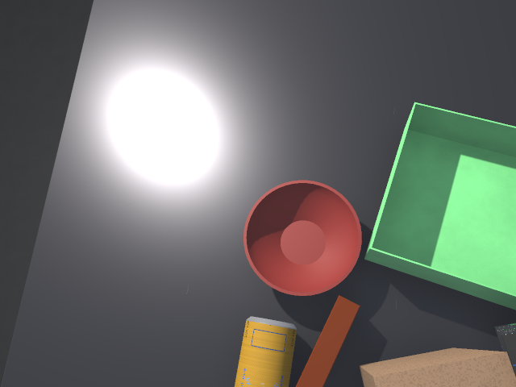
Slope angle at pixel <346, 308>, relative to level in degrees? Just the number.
0
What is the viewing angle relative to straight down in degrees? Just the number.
20
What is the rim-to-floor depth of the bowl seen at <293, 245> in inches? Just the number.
1.4
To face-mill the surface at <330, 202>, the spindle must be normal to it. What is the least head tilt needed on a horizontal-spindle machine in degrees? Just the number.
42
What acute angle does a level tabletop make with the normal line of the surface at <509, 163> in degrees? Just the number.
90
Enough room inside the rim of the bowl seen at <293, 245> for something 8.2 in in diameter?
nope
